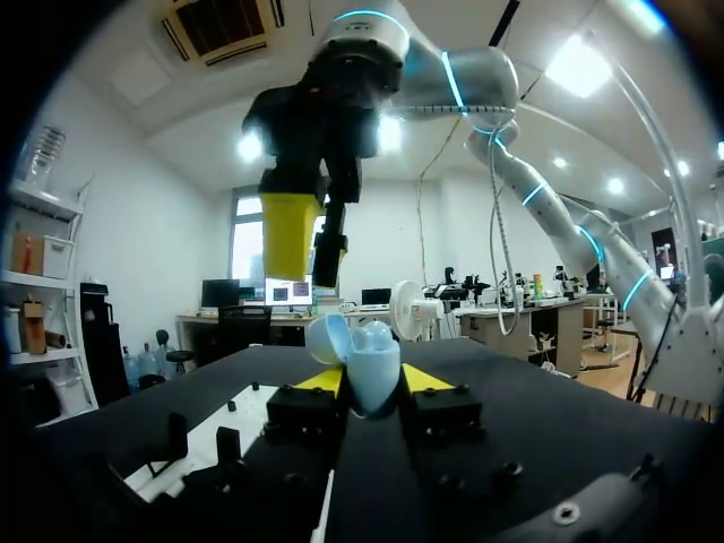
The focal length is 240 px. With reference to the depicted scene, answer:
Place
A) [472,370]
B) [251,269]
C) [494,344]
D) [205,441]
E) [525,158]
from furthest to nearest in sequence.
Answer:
[251,269] → [525,158] → [494,344] → [472,370] → [205,441]

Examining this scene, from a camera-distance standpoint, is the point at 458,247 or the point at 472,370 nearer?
the point at 472,370

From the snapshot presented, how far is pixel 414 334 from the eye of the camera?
1209 mm

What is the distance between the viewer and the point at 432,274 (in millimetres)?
2858

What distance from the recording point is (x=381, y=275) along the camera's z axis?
2854mm

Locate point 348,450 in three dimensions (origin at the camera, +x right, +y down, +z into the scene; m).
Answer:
(-0.022, 0.161, 0.177)

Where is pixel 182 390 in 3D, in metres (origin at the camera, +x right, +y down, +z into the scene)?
(-0.303, 0.183, 0.256)

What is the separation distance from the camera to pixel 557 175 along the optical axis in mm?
2383

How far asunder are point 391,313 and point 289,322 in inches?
45.74

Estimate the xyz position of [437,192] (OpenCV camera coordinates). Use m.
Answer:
(0.859, -1.113, 2.953)

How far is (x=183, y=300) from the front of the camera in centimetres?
206.6

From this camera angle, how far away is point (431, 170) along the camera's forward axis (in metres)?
2.781

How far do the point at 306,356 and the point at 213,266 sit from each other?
292.1cm

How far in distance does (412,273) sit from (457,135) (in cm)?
168.3

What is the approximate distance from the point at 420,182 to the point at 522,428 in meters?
3.161

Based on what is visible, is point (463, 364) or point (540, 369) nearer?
point (540, 369)

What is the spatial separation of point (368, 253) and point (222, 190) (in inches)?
90.20

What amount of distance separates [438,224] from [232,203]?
2961 mm

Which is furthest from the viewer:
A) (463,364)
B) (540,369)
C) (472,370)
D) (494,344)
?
(494,344)

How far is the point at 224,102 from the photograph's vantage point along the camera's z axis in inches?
48.73

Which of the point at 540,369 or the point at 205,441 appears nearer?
the point at 205,441

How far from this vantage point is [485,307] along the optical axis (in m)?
1.672

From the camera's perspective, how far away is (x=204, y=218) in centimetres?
249.8
